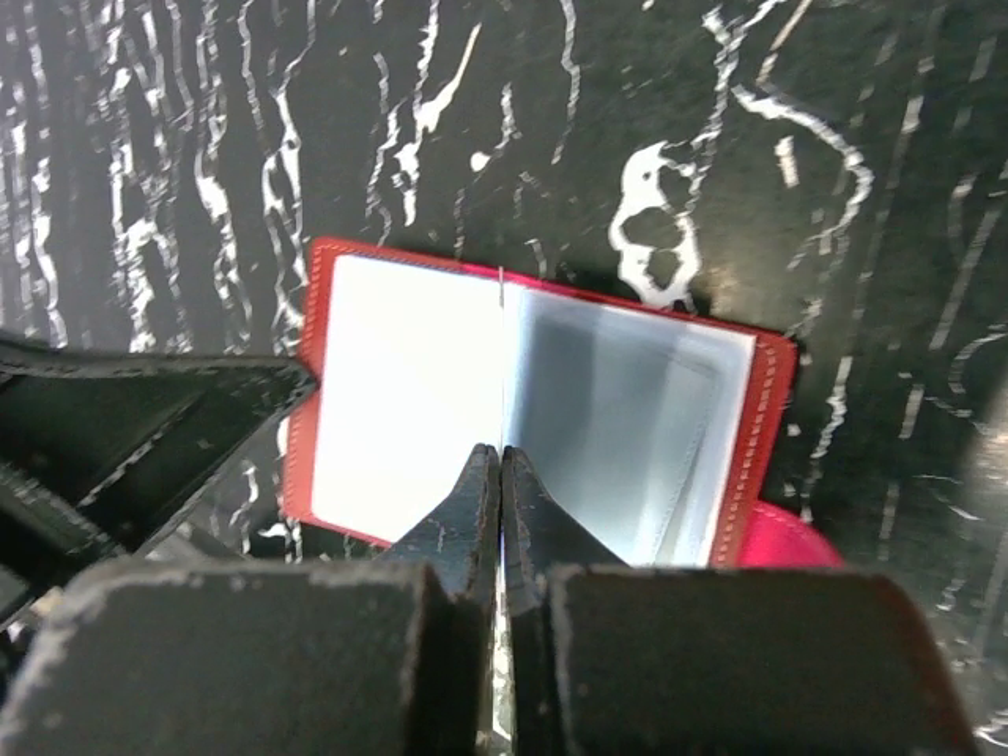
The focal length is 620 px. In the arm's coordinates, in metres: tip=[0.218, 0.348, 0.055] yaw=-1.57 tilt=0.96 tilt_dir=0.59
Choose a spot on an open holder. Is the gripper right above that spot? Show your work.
Open holder: pixel (629, 418)
Where the gripper would land: (577, 441)
Gap right in the image ≈ 0.014 m
Gap up in the image ≈ 0.008 m
Image right, in the arm's axes = (cos(yaw), sin(yaw)) = (cos(-1.57), sin(-1.57)) = (0.001, -1.000)
Image up, in the arm's axes = (-sin(yaw), cos(yaw)) = (1.000, 0.001)
Move = gap right × image right + gap up × image up = 0.014 × (0.001, -1.000) + 0.008 × (1.000, 0.001) = (0.008, -0.014) m
Target = tip + move = (0.218, 0.348) + (0.008, -0.014) = (0.226, 0.334) m
Distance to move = √(0.008² + (-0.014)²) = 0.016 m
Lined up (within 0.02 m)? 0.016 < 0.02, so yes
